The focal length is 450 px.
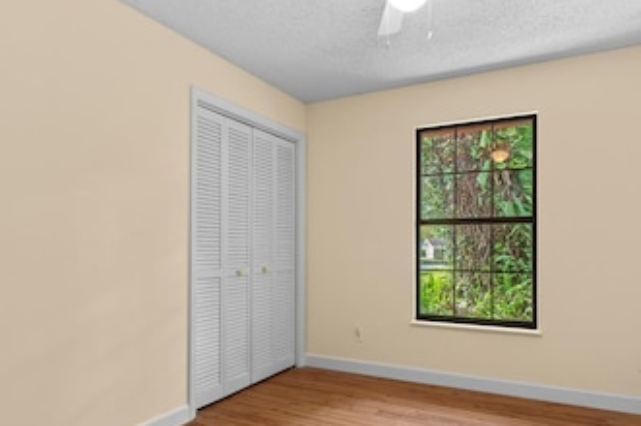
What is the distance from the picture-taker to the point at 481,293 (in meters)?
3.64

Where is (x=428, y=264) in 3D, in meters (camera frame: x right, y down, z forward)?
(0.96, 0.46, 3.88)

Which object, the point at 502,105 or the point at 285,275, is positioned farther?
the point at 285,275

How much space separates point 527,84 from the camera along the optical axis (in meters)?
3.48

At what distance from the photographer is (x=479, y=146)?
3725mm

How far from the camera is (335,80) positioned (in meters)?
3.91

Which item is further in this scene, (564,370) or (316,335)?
(316,335)

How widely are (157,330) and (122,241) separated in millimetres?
604

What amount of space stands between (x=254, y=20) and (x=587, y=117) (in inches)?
94.8

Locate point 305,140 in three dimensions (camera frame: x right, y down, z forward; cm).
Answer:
(-12, -68, 445)

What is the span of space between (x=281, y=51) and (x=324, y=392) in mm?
2614

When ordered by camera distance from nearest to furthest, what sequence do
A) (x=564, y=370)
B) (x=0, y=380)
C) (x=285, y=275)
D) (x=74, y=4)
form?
(x=0, y=380) → (x=74, y=4) → (x=564, y=370) → (x=285, y=275)

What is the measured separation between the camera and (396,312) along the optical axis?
12.9 ft

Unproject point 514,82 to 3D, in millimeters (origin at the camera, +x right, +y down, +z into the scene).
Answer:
(1533, -1007, 3535)

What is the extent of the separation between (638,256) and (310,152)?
284cm

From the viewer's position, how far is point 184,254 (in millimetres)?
3103

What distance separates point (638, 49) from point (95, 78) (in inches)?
137

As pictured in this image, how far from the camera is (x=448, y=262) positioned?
3808 millimetres

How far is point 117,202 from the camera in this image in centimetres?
267

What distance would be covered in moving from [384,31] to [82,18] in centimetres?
161

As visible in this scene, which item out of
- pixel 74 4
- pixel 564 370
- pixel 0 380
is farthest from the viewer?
pixel 564 370

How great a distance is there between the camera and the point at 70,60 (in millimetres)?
2487

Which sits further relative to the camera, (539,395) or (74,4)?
(539,395)
